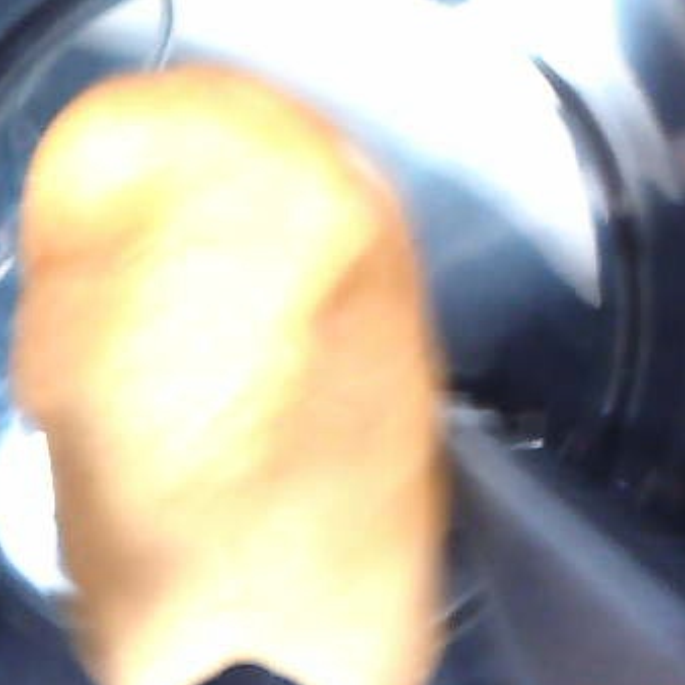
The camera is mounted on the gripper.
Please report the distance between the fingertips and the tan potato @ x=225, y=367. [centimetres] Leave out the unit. 4.0
